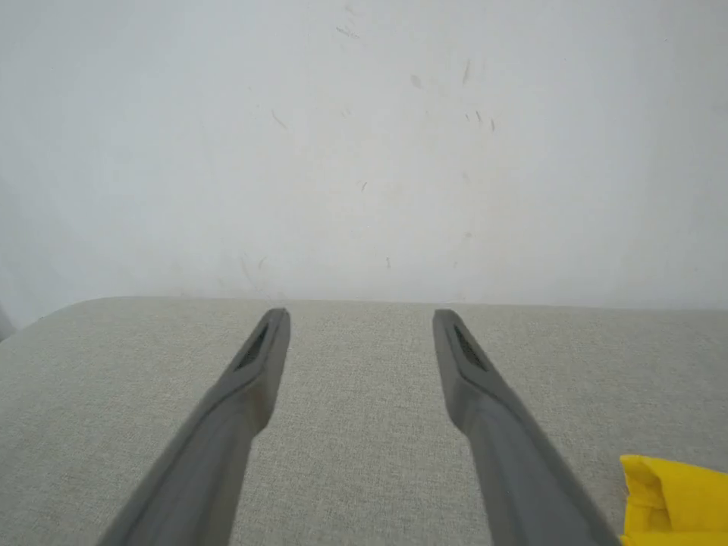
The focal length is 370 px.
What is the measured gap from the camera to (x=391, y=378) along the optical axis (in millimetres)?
337

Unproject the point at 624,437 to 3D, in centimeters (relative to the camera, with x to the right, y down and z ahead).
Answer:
(18.5, 11.7, 26.2)

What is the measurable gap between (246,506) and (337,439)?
0.245ft

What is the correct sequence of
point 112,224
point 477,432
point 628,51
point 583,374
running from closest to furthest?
point 477,432 → point 583,374 → point 628,51 → point 112,224

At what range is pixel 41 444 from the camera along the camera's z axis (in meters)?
0.302

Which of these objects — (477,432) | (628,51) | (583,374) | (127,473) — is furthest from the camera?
(628,51)

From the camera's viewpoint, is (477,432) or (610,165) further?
(610,165)

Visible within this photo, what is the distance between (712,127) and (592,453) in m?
0.445

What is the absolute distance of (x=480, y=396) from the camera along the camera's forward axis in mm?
78

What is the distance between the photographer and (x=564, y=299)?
1.951 ft

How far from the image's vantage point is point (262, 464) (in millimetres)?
267

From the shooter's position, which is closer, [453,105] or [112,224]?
[453,105]

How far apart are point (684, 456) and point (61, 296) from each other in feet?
3.716

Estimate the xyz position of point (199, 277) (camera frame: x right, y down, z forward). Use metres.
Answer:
(-0.329, 0.010, 0.747)

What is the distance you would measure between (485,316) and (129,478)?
0.364 m

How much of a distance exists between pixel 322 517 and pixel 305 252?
472 millimetres

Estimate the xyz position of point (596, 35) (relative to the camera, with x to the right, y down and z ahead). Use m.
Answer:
(0.263, -0.269, 0.412)

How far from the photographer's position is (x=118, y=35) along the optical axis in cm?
52.7

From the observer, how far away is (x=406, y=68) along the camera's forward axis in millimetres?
470

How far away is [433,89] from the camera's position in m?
0.478

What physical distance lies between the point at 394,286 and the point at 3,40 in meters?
0.758

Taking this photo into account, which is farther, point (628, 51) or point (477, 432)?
point (628, 51)

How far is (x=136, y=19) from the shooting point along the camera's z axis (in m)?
0.509
